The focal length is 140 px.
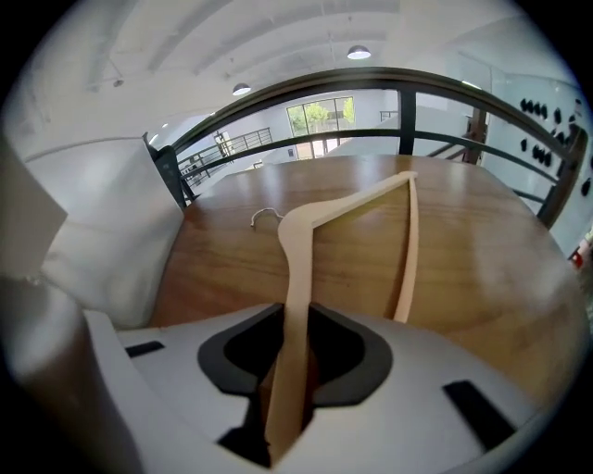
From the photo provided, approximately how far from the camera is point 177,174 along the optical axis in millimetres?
578

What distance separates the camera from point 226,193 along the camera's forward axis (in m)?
0.379

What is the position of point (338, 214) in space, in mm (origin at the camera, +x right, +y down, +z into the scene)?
(56, -25, 177)

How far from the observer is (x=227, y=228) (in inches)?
9.42

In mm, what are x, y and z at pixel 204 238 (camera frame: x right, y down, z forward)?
(-173, 9, 237)

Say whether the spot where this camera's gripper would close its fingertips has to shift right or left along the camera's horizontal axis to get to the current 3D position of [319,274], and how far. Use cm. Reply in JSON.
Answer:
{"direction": "right", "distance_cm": 2.9}

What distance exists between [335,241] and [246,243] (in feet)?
0.403

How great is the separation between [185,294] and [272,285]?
12.6 cm

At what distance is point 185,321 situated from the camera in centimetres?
12.8

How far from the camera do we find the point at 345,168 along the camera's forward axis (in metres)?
0.307

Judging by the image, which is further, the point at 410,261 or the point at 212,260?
the point at 212,260

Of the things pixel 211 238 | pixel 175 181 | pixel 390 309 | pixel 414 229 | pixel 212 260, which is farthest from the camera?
pixel 175 181

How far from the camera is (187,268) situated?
18.6cm

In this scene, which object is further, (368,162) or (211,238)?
(368,162)

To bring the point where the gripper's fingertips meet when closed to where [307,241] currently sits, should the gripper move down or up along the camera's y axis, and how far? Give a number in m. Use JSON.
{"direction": "up", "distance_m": 0.045}

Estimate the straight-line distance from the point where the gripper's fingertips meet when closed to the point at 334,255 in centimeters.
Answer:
6.6

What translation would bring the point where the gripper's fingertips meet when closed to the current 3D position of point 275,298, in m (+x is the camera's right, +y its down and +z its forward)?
(-0.013, 0.013, 0.026)

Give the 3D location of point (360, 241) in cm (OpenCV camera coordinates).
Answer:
(7.3, 0.8, 14.8)

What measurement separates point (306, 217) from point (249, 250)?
88 millimetres

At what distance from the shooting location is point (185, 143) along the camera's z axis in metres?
0.606

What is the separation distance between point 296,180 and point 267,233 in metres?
0.177

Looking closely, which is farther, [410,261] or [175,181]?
[175,181]

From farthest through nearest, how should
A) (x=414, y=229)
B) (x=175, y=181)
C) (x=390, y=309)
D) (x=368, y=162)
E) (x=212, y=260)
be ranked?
(x=175, y=181), (x=368, y=162), (x=212, y=260), (x=414, y=229), (x=390, y=309)

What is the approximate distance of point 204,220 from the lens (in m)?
0.293

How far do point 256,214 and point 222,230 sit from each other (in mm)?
69

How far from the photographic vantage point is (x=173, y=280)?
0.563ft

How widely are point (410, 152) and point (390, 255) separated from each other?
21.66 inches
